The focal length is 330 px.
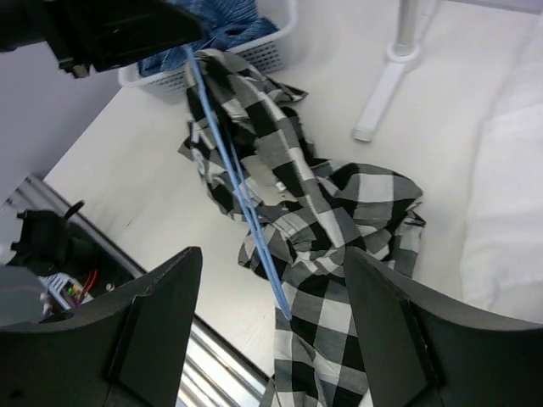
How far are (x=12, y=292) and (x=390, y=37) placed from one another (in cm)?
84.4

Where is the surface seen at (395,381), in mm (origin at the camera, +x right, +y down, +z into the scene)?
(30, 44, 83)

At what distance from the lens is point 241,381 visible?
445 millimetres

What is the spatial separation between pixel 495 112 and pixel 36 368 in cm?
56.8

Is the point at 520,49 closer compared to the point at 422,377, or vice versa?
the point at 422,377

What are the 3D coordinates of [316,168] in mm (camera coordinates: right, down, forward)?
(54, -51, 439)

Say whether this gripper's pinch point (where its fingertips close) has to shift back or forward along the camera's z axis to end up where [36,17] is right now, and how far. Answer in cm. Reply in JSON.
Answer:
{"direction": "forward", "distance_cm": 5.1}

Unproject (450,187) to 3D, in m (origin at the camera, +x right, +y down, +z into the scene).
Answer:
(0.248, -0.027, 0.464)

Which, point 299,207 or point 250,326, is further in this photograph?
point 250,326

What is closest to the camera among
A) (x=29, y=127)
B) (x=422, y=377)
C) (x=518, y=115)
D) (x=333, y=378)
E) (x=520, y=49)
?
(x=422, y=377)

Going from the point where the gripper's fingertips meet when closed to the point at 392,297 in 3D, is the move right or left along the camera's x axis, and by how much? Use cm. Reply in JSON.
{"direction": "right", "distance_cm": 3.2}

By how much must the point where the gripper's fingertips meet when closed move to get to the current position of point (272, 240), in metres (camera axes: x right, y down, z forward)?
(-0.002, 0.031, 0.358)

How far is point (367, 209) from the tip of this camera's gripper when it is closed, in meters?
0.266

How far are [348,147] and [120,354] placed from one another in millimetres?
504

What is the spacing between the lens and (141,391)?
8.0 cm

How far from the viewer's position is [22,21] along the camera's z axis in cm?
20.6

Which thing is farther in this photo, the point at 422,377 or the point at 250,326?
the point at 250,326

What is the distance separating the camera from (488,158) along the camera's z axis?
0.448 m

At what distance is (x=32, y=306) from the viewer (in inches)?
23.26

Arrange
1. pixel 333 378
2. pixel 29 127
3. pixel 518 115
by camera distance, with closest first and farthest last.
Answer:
pixel 333 378, pixel 518 115, pixel 29 127

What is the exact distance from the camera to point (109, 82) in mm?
779

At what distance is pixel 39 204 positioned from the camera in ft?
2.252

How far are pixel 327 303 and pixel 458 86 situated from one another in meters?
0.396

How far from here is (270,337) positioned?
18.02 inches

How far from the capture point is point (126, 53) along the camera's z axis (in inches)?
9.75

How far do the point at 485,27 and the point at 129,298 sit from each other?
68.7 cm

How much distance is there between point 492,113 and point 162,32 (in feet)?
1.507
